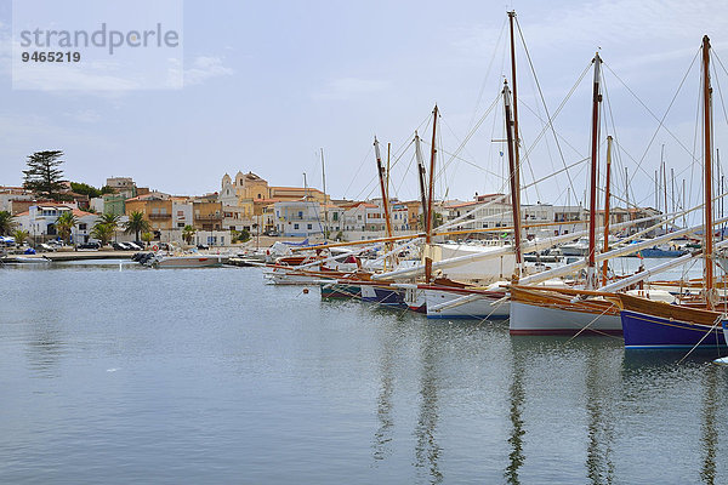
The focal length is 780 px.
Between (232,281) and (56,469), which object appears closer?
(56,469)

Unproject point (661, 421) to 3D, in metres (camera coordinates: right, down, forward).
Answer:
(7.34, 4.41, 19.30)

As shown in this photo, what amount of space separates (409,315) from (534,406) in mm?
20200

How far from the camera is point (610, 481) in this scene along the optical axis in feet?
49.8

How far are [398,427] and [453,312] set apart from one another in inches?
757

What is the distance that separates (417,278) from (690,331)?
1621cm

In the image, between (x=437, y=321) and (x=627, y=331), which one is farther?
(x=437, y=321)

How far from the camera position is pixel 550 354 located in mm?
28047

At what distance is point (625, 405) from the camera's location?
822 inches

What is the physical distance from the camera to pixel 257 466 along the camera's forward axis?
16219 millimetres

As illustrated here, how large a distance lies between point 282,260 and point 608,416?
49.6 metres

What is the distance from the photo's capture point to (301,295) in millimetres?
55375

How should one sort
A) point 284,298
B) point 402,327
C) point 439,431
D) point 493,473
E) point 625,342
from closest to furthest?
point 493,473
point 439,431
point 625,342
point 402,327
point 284,298

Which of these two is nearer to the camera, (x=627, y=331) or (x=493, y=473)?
(x=493, y=473)

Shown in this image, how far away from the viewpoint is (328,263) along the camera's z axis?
6097 centimetres

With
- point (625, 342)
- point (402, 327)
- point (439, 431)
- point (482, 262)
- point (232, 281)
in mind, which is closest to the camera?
point (439, 431)

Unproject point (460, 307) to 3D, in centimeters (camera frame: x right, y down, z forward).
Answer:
(465, 313, 3772)

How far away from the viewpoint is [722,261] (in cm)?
3073

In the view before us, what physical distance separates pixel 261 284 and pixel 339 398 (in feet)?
145

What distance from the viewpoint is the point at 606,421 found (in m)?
19.3

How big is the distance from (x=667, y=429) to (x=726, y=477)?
10.3 feet

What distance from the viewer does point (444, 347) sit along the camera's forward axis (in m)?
30.2

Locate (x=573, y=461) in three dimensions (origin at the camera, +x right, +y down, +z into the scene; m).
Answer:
(4.37, 4.57, 16.36)
